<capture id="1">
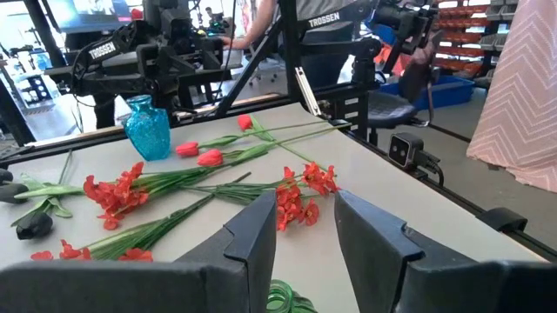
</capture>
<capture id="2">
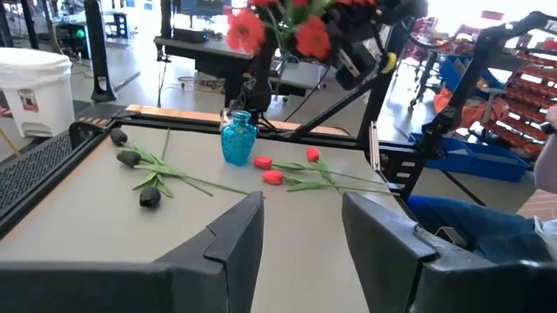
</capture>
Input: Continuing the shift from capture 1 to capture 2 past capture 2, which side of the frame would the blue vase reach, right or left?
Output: right
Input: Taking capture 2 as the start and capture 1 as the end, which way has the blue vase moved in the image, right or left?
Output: left
